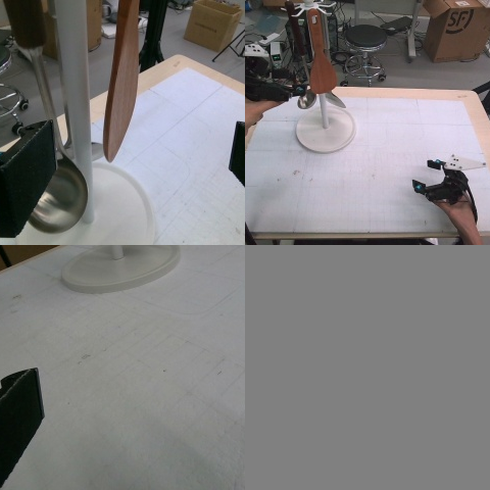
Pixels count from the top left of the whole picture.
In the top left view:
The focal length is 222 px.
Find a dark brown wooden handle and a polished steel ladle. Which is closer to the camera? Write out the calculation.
Dark brown wooden handle: at (27, 23), depth ≈ 11.1 cm
Polished steel ladle: at (59, 197), depth ≈ 21.7 cm
Depths: 11.1 < 21.7
Closer: dark brown wooden handle
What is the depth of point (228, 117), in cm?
55.7
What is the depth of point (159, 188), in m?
0.400
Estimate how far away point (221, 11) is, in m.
2.141
